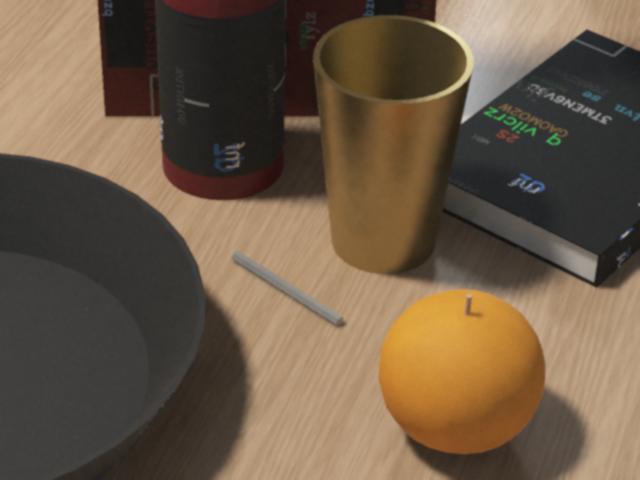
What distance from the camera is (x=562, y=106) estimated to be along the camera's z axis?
0.980 m

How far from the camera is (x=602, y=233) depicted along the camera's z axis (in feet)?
2.934

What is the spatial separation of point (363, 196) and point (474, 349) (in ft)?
0.428

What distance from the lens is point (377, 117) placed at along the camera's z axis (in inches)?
32.56

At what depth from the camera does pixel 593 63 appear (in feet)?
3.325

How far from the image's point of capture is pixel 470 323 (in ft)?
2.524

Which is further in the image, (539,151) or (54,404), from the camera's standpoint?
(539,151)

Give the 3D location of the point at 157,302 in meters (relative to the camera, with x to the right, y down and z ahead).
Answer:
(-0.077, 0.029, 0.848)

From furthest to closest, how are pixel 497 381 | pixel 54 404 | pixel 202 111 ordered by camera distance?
pixel 202 111 > pixel 54 404 > pixel 497 381

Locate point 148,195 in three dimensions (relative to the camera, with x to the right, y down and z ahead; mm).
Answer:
(-90, -23, 945)

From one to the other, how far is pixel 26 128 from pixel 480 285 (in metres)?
0.273

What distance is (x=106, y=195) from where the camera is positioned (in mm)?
878

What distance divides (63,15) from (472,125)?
27.3 centimetres

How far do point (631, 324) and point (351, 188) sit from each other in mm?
151

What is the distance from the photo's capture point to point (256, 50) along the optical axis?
891mm

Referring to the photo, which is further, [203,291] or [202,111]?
[202,111]

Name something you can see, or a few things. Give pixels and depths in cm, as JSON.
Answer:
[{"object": "book", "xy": [558, 161], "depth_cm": 94.0}]

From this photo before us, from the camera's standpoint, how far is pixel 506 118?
97.0cm
